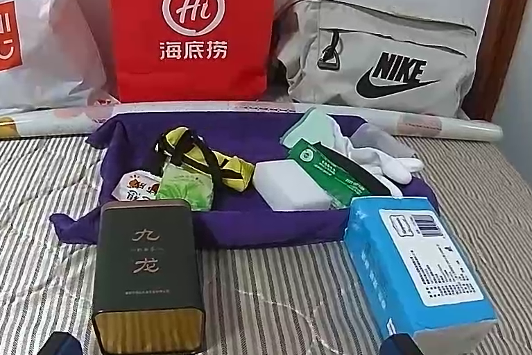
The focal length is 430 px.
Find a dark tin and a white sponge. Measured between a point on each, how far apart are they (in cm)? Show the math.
Dark tin: pixel (148, 279), depth ≈ 30.0 cm
White sponge: pixel (294, 185), depth ≈ 44.0 cm
Offset across the image ≈ 14.8 cm
Depth offset = 44.0 - 30.0 = 14.0 cm
Distance = √(offset across the image² + depth offset²) = √(14.8² + 14.0²) = 20.4 cm
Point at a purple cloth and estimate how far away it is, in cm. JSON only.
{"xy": [273, 223], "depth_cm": 40.3}
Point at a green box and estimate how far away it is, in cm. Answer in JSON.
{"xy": [331, 169], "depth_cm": 48.3}
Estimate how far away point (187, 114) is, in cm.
54.4
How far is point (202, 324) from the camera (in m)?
0.30
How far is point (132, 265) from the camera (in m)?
0.31
